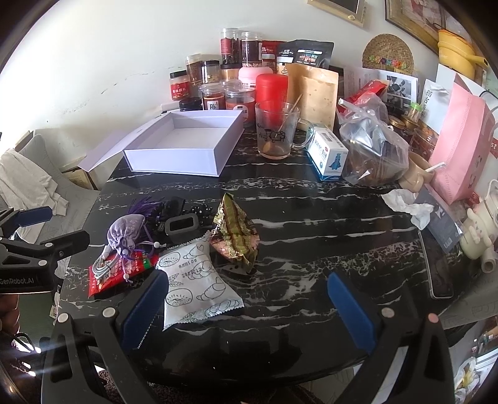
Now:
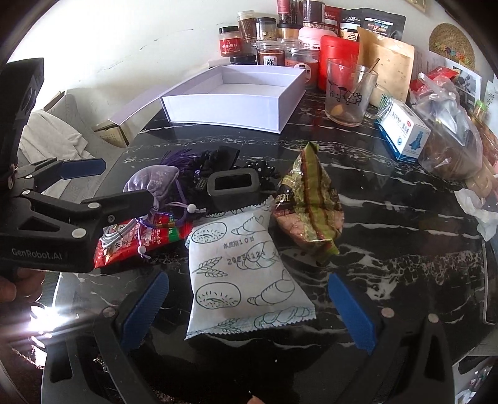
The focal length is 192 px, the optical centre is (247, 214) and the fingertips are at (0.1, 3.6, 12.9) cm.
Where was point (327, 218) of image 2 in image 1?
[244, 241]
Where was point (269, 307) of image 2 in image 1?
[210, 301]
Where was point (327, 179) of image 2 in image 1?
[243, 214]
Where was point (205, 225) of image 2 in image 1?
[167, 255]
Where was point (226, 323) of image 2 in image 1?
[187, 316]
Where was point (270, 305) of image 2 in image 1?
[210, 299]
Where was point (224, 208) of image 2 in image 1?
[178, 242]
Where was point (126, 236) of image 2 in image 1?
[113, 268]
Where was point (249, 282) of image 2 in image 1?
[196, 286]
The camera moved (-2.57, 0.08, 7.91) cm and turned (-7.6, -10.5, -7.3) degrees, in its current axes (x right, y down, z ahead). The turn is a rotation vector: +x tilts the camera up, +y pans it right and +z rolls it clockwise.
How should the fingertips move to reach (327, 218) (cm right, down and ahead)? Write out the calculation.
Match in image 1: (244, 241)
Lens distortion: small
With the camera's turn undone = (244, 241) rotated by (7.6, 10.5, 7.3) degrees = (277, 217)
Shift in x = 277 - 327 = -50 px
Pixels from centre = 277 - 247 = 30 px
Depth = (focal length * move right - pixels from centre * move ahead) / shift = (192 * (-2.57) - 30 * 7.91) / (-50) = (-493.44 - 237.3) / (-50) = -730.74 / (-50) = 14.6 cm
Right of the camera ~ 6.5 cm
Down from the camera ~ 0.3 cm
From the fingertips = (right, down, depth) - fingertips = (6.5, 0.3, 14.6) - (0.1, 3.6, 12.9) = (6.4, -3.3, 1.7) cm
Between the fingers? no
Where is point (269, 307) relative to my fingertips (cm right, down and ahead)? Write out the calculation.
Match in image 1: (210, 301)
Lens distortion: small
With the camera's turn undone = (210, 301) rotated by (7.6, 10.5, 7.3) degrees = (238, 268)
Shift in y = 268 - 307 = -39 px
Pixels from centre = 268 - 214 = 54 px
Depth = (focal length * move down - pixels from centre * move ahead) / shift = (192 * 0.08 - 54 * 7.91) / (-39) = (15.36 - 427.14) / (-39) = -411.78 / (-39) = 10.6 cm
Right of the camera ~ 1.3 cm
Down from the camera ~ 5.6 cm
From the fingertips = (right, down, depth) - fingertips = (1.3, 5.6, 10.6) - (0.1, 3.6, 12.9) = (1.2, 2.0, -2.3) cm
Between the fingers? maybe
